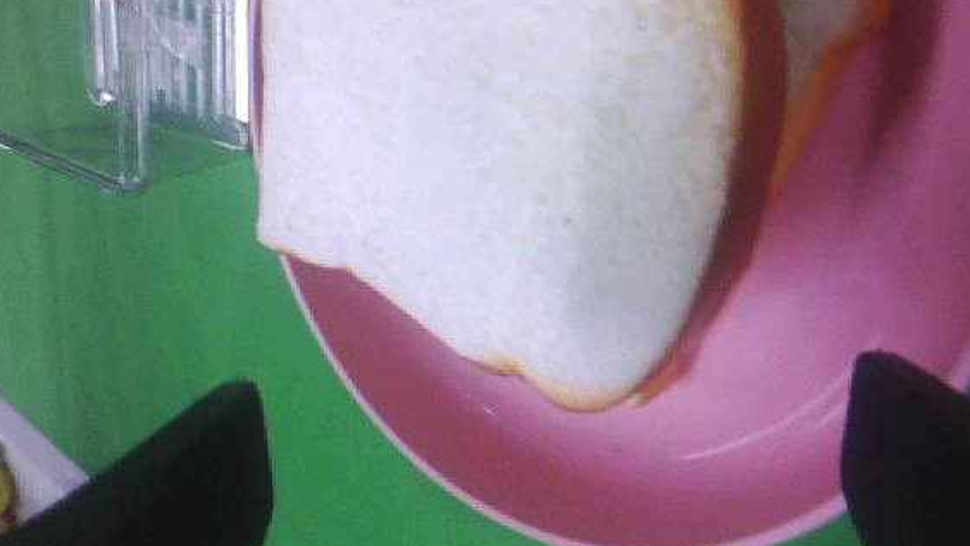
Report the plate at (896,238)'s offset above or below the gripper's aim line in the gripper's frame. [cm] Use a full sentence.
Measured in the wrist cam image, the plate's vertical distance from the end effector's aim line is 0.9 cm up.
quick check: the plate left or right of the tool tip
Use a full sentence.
In this image, the plate sits on the gripper's right.
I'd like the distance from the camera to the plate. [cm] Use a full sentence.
The z-distance from the camera to the plate is 17.5 cm.
